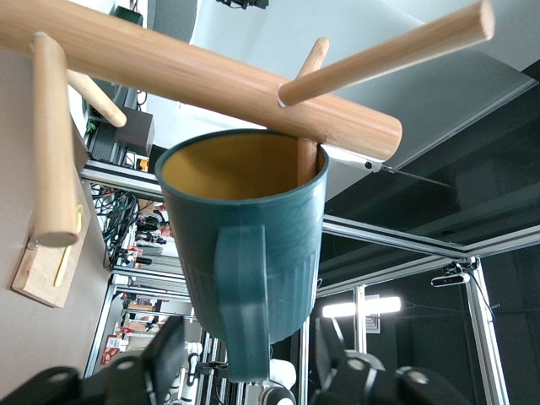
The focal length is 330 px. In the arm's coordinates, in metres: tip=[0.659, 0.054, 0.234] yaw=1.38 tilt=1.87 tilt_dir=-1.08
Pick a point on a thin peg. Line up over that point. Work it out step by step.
Thin peg: pixel (337, 76)
Where the gripper would land: (252, 329)
Gap right in the image ≈ 0.099 m
Gap up in the image ≈ -0.076 m (measured parallel to the ground, though from here the point appears above the landing spot)
Image right, in the arm's axes = (cos(yaw), sin(yaw)) = (cos(1.38), sin(1.38)) = (0.190, 0.982)
Image up, in the arm's axes = (-sin(yaw), cos(yaw)) = (-0.982, 0.190)
Move = gap right × image right + gap up × image up = 0.099 × (0.190, 0.982) + (-0.076) × (-0.982, 0.190) = (0.093, 0.083) m
Target = tip + move = (0.659, 0.054) + (0.093, 0.083) = (0.752, 0.137) m
Distance to move = √(0.093² + 0.083²) = 0.125 m
Lined up before the move (within 0.02 m)? 0.125 ≥ 0.02, so no
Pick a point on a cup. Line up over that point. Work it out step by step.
Cup: pixel (253, 227)
Where the gripper would land: (252, 329)
Gap right in the image ≈ 0.057 m
Gap up in the image ≈ -0.027 m (measured parallel to the ground, though from here the point appears above the landing spot)
Image right, in the arm's axes = (cos(yaw), sin(yaw)) = (cos(1.38), sin(1.38)) = (0.190, 0.982)
Image up, in the arm's axes = (-sin(yaw), cos(yaw)) = (-0.982, 0.190)
Move = gap right × image right + gap up × image up = 0.057 × (0.190, 0.982) + (-0.027) × (-0.982, 0.190) = (0.037, 0.051) m
Target = tip + move = (0.659, 0.054) + (0.037, 0.051) = (0.696, 0.105) m
Distance to move = √(0.037² + 0.051²) = 0.063 m
Lined up before the move (within 0.02 m)? 0.063 ≥ 0.02, so no
